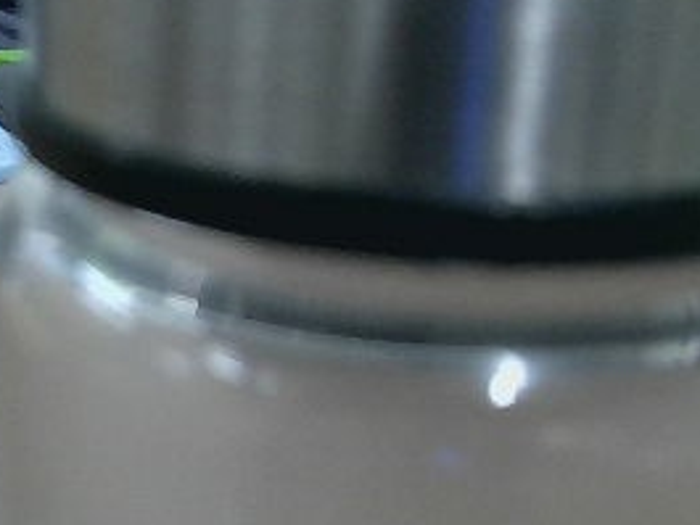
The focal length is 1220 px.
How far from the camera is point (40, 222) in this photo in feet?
1.359

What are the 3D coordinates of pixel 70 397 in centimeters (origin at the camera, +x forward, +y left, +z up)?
(32.0, 7.5, -3.6)

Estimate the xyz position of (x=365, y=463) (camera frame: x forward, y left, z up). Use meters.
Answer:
(0.297, -0.004, -0.049)

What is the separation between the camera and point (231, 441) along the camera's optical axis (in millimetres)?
294

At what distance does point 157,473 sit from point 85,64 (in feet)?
0.655

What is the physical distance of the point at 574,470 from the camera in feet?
1.062

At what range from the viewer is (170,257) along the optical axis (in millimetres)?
377

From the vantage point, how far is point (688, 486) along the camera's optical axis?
340 millimetres

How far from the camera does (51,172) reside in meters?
0.439

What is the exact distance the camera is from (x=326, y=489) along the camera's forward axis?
0.285 m

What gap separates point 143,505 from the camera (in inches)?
10.91

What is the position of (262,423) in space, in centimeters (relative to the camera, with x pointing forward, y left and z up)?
(30.1, 2.2, -4.0)

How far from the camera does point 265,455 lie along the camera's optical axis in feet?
0.955
